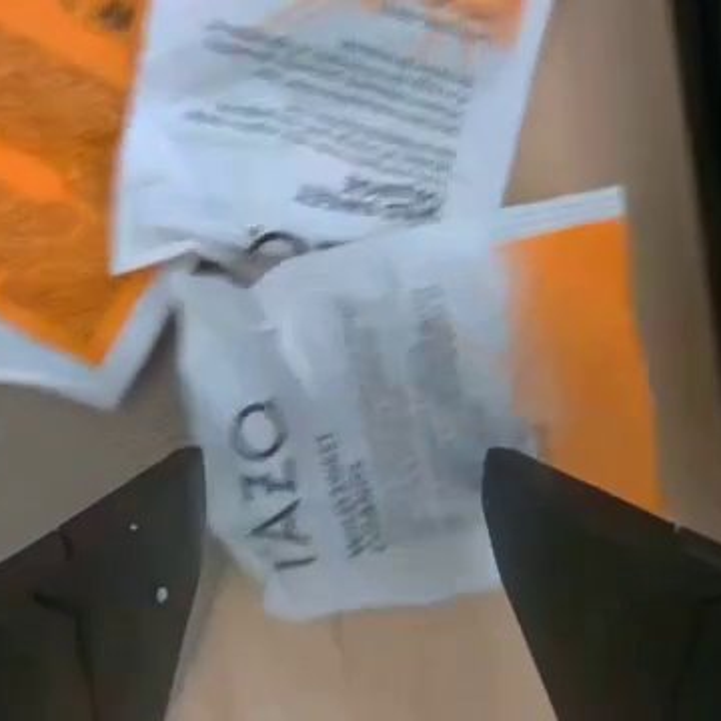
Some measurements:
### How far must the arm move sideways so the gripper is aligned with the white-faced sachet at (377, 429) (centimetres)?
Right 0.5 cm.

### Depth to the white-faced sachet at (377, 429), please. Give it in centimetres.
~11.4 cm.

